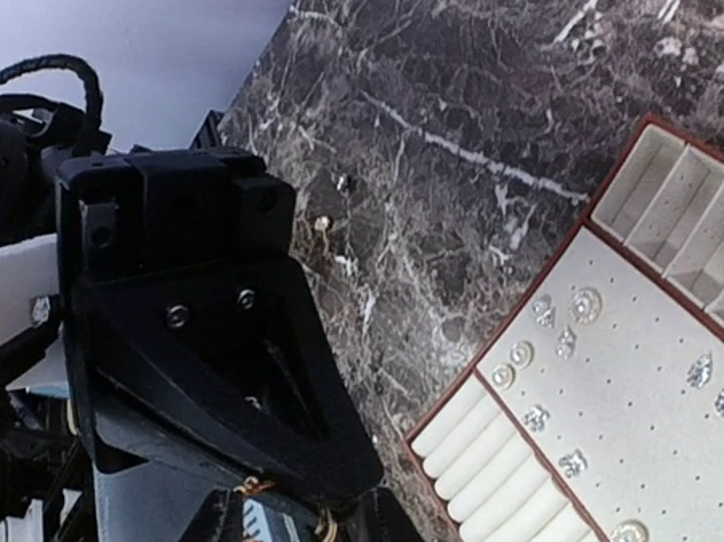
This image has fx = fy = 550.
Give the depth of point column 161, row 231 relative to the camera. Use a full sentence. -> The picture puts point column 161, row 231 at a depth of 5.7 inches.
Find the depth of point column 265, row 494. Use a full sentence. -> The camera is separated from point column 265, row 494 by 4.5 inches.
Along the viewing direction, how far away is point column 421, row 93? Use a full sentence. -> Along the camera's viewing axis, point column 421, row 93 is 15.7 inches out.
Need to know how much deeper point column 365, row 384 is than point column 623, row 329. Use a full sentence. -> The offset in depth of point column 365, row 384 relative to point column 623, row 329 is 5.7 inches.
